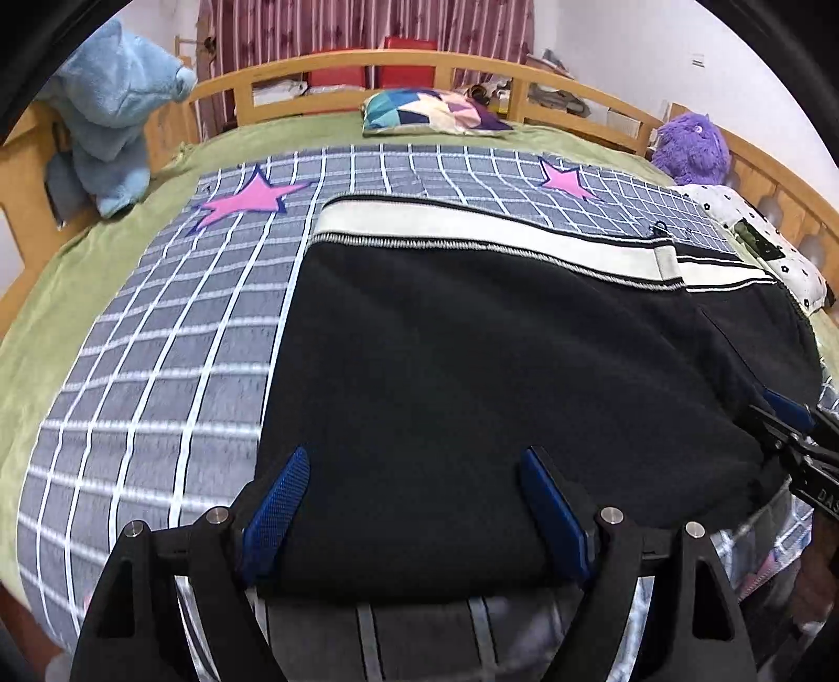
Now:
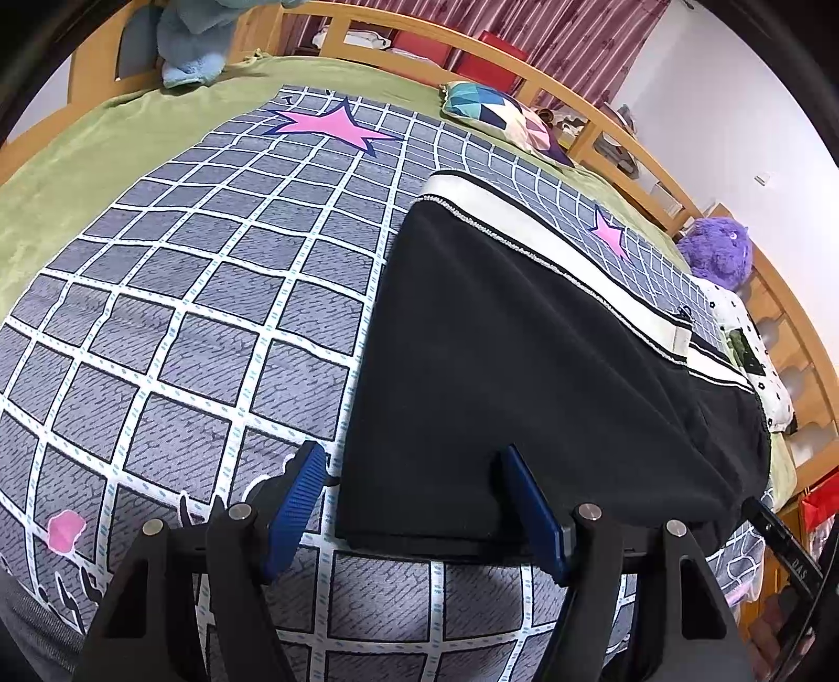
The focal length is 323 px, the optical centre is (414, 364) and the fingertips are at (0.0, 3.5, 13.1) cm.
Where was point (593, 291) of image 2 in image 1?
[532, 251]
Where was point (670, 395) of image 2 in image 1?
[669, 331]
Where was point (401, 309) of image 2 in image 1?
[298, 368]
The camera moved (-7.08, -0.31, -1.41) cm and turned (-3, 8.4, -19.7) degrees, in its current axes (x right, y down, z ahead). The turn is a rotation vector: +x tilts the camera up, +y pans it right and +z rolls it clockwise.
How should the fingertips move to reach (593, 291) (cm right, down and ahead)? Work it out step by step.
Match in image 1: (532, 251)
Lens distortion: too large to triangulate
Depth ~ 22.5 cm
Right of the camera ~ 14.4 cm
Down from the camera ~ -5.9 cm
Offset = (right, down, depth) - fingertips = (14.4, -5.9, 22.5) - (0.0, 3.5, 13.1) = (14.4, -9.4, 9.4) cm
Between the fingers? no
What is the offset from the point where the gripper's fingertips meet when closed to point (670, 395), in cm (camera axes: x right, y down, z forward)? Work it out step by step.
Match in image 1: (669, 331)
Lens distortion: too large to triangulate
Depth ~ 20.9 cm
Right of the camera ~ 21.8 cm
Down from the camera ~ 2.6 cm
Offset = (right, down, depth) - fingertips = (21.8, 2.6, 20.9) - (0.0, 3.5, 13.1) = (21.8, -0.9, 7.8) cm
Between the fingers? no
